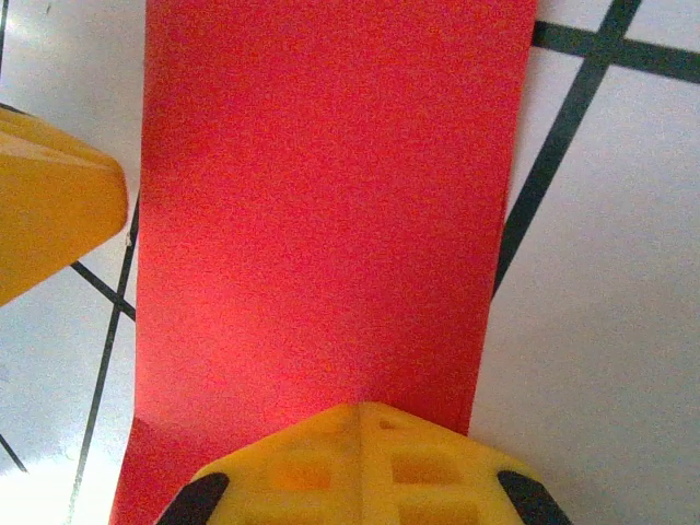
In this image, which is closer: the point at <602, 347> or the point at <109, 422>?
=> The point at <602, 347>
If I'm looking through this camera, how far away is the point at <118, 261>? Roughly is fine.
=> 136 millimeters
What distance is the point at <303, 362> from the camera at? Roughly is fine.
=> 98 millimeters
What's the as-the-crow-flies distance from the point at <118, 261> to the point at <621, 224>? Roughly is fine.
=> 135 millimeters
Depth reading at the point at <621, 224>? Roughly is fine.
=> 68 millimeters
